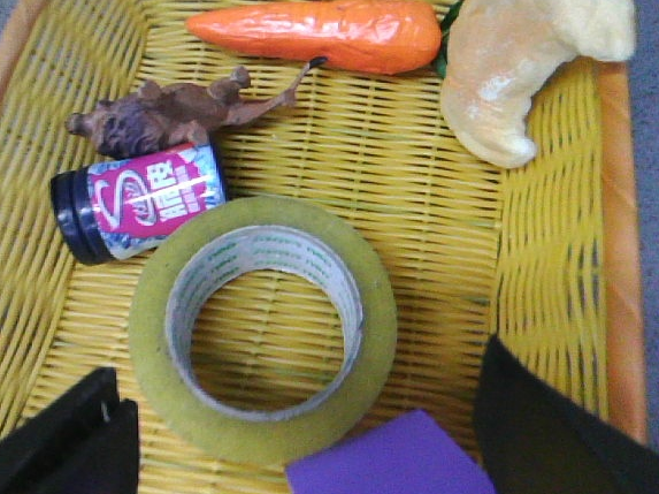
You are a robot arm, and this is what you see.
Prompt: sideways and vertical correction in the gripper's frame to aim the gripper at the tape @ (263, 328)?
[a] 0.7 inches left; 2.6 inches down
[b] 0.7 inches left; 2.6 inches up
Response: [a]

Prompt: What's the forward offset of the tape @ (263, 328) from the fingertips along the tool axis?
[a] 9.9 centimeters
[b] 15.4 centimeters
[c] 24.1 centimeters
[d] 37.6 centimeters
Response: [b]

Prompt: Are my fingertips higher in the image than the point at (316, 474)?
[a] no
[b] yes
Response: [b]

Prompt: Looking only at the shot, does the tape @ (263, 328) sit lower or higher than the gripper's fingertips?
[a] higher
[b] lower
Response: [a]

